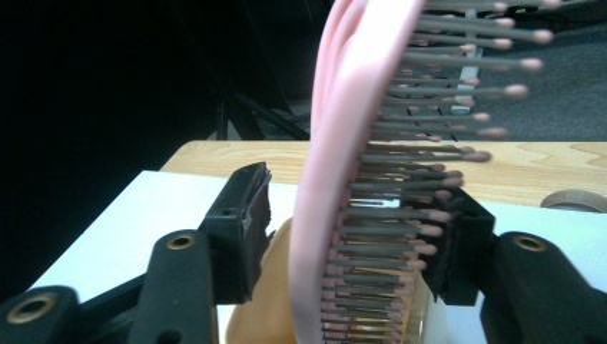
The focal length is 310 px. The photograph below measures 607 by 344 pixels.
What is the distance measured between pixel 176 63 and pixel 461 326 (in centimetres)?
138.2

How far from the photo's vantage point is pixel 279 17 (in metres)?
1.217

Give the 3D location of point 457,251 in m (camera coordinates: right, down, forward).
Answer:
(0.036, 0.019, 0.073)

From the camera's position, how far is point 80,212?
101.6 cm

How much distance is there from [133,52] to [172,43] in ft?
0.602

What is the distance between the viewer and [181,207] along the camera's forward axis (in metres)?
0.402

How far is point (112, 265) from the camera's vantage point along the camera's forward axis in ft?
1.199

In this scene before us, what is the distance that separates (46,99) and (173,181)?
76.6cm

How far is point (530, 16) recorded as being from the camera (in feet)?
4.866

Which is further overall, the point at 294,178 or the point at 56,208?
the point at 56,208

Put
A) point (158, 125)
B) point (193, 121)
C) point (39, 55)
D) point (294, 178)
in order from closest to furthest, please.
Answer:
point (294, 178) → point (39, 55) → point (158, 125) → point (193, 121)

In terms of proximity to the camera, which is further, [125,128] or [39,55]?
[125,128]

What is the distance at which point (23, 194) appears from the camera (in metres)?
0.881

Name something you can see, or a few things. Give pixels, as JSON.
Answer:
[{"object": "pink hairbrush", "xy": [337, 165]}]

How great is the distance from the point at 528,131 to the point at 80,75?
1490mm

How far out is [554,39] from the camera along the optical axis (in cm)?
135.3

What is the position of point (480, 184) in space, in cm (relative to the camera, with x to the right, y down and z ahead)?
(16.7, 1.2, 29.1)

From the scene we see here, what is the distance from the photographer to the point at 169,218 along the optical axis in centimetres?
39.2
